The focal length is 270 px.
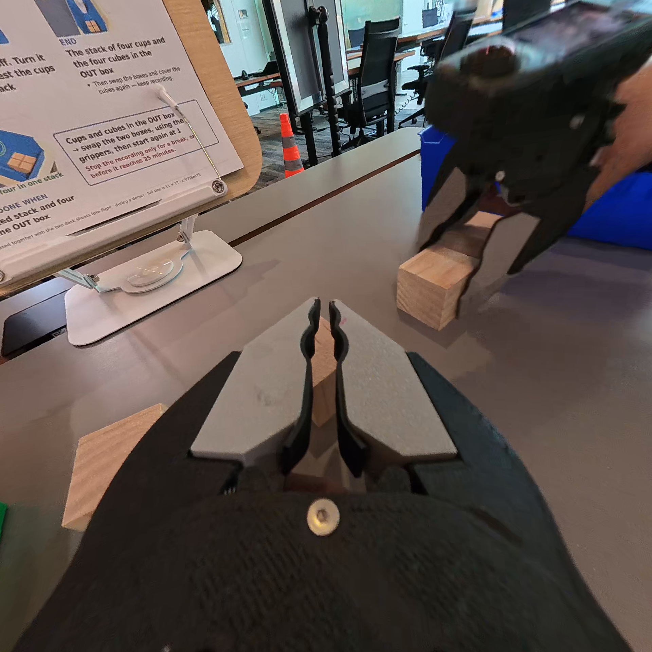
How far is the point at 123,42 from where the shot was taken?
234 millimetres

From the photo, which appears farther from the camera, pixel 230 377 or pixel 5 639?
pixel 5 639

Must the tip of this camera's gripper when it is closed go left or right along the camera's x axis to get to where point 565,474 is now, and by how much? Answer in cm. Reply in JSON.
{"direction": "right", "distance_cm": 14.4}

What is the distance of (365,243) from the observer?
0.376 meters

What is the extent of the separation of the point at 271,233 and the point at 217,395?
1.317 ft

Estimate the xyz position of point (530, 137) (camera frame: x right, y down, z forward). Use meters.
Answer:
(0.125, -0.116, 0.167)

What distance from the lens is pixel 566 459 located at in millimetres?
169

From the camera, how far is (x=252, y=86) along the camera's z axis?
3.658 m

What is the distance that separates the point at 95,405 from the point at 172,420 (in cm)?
25.4

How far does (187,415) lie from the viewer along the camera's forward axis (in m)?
0.073

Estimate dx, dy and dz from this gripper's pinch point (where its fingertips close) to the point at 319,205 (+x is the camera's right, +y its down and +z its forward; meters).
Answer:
(-0.011, -0.199, 0.332)

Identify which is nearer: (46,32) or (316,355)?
(316,355)

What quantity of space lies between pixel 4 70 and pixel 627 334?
20.46 inches

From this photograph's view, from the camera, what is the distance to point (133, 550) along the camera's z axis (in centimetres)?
4.5

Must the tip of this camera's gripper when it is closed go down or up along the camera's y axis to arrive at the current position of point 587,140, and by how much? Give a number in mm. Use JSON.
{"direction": "up", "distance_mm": 85}

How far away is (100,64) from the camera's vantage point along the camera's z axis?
0.229 meters

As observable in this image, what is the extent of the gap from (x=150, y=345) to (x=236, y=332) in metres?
0.096

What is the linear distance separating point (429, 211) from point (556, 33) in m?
0.135

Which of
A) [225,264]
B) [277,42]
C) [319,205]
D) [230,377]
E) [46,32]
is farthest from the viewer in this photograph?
[277,42]

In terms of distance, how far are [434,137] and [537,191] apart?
26.4 centimetres

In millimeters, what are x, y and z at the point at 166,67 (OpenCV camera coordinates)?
(-147, -240, 254)

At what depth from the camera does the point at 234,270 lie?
37.8 centimetres

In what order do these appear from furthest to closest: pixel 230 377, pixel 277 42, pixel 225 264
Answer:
pixel 277 42, pixel 225 264, pixel 230 377

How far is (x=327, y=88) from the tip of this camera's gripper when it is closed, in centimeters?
81.9

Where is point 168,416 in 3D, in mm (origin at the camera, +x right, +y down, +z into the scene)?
(-42, 24, 72)

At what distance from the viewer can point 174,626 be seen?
1.51 inches

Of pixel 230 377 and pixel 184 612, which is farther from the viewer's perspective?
pixel 230 377
